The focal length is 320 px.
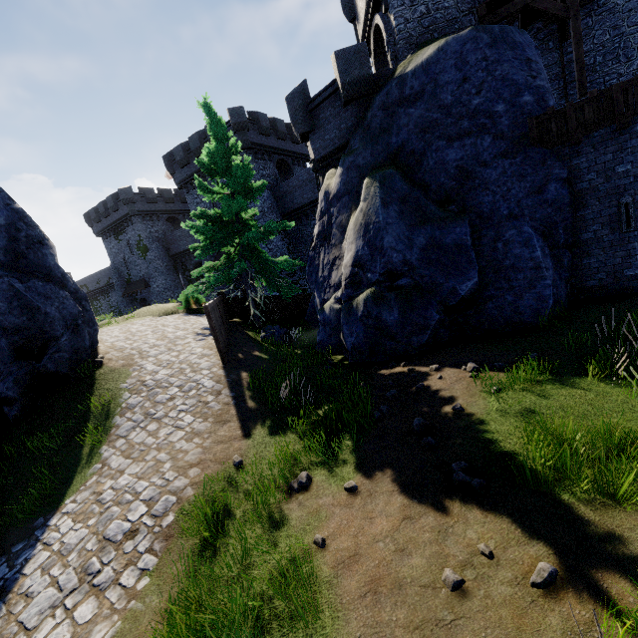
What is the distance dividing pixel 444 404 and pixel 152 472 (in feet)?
19.7

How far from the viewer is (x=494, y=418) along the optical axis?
5570mm

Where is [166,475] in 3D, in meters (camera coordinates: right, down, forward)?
(-2.91, 2.99, 6.11)

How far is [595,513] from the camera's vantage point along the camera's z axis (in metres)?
3.50

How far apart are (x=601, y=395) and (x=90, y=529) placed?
8953mm

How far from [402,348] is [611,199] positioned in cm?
743

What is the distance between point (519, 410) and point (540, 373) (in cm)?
152

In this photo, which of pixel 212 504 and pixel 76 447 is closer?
pixel 212 504

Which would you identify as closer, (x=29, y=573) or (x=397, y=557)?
(x=397, y=557)

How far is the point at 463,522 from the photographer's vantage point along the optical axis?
4020 millimetres

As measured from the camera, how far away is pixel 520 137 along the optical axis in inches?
389

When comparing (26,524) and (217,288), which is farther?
(217,288)

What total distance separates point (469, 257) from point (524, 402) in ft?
16.7

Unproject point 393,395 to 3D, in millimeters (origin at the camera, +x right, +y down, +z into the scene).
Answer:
(1769, 1816, 7598)

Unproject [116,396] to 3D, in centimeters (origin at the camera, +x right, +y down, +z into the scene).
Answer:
(-595, 226, 935)

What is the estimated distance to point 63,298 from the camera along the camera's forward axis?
32.2 ft

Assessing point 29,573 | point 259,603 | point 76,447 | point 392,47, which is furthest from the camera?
point 392,47

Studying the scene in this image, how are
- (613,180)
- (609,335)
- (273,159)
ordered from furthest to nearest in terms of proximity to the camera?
1. (273,159)
2. (613,180)
3. (609,335)

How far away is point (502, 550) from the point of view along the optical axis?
3561 mm

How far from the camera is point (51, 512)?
245 inches

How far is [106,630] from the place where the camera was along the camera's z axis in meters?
3.87

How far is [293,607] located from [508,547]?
250 centimetres

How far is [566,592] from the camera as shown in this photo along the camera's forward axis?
3.03 m
